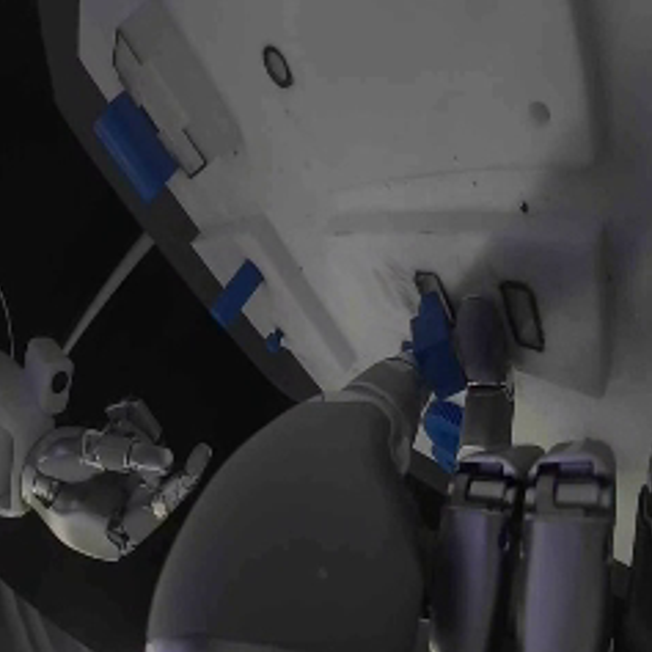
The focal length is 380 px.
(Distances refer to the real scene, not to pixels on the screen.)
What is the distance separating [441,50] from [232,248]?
19.3cm

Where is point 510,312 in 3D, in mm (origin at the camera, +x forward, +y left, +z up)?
(104, -55, 5)

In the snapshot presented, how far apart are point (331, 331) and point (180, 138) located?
0.125 meters

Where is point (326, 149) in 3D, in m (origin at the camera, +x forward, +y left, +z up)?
(0.121, 0.002, 0.047)

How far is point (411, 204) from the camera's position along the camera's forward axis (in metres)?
0.121

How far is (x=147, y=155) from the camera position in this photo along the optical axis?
0.226 m

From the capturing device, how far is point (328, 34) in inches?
3.57

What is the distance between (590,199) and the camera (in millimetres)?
71

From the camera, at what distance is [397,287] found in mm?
143

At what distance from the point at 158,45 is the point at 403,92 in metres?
0.119

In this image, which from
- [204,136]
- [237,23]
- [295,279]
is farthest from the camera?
[295,279]

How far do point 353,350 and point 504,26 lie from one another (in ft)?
0.632

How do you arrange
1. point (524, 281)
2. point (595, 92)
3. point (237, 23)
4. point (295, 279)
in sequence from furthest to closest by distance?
point (295, 279) → point (237, 23) → point (524, 281) → point (595, 92)

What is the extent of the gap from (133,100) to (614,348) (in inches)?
10.61

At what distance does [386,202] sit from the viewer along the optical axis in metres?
0.129

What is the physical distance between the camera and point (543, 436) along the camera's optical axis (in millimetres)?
142

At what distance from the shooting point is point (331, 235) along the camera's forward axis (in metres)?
0.152

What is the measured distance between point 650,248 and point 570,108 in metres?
0.035

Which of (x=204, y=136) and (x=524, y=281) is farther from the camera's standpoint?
(x=204, y=136)

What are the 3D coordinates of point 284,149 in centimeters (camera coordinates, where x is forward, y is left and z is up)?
(15.3, 1.9, 5.8)

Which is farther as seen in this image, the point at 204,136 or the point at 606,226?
the point at 204,136

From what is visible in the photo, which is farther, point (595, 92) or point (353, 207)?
point (353, 207)

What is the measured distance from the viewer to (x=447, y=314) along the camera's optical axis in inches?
4.87
